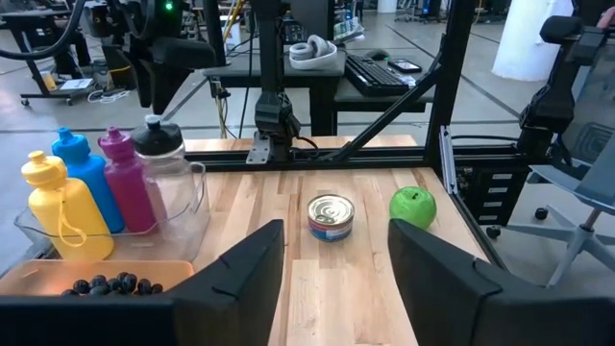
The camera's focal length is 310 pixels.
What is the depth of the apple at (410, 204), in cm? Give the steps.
True size ≈ 7.6 cm
Edges: (392, 198), (436, 213)
Apparent size = √((436 - 392)² + (213 - 198)²) = 46 px
Distance = focal length · true size / apparent size = 310 · 7.6 / 46 = 51.2 cm
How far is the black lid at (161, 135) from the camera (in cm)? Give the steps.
True size ≈ 7.1 cm
Edges: (131, 135), (181, 135)
Apparent size = 181 - 131 = 50 px
Distance = focal length · true size / apparent size = 310 · 7.1 / 50 = 44.0 cm
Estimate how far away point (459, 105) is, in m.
3.453
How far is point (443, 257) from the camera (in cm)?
7.5
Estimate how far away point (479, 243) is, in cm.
53.1
